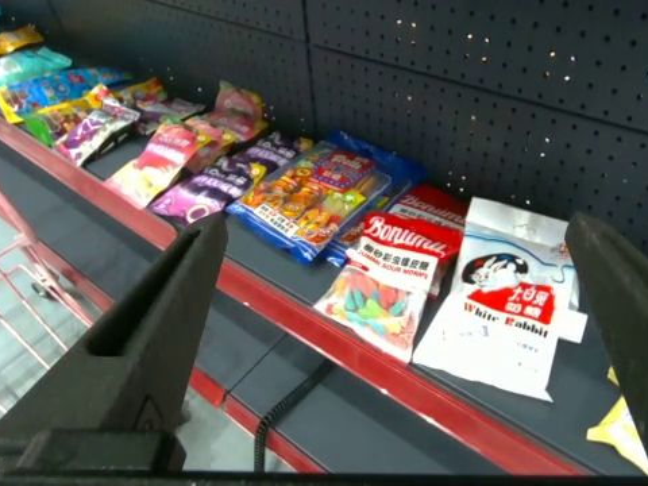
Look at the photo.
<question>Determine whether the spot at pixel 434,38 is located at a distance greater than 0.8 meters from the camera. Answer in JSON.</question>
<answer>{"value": false}</answer>
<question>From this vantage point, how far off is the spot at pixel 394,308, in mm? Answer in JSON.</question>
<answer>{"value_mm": 493}</answer>
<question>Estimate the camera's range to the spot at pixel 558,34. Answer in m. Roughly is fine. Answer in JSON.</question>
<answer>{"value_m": 0.45}</answer>
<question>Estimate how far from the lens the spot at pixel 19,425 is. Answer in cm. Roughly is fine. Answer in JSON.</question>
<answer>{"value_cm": 7}</answer>
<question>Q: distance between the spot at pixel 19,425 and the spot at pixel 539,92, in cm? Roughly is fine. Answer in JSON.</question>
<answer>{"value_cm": 56}</answer>
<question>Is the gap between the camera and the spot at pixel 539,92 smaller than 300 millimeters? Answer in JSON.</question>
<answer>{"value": false}</answer>
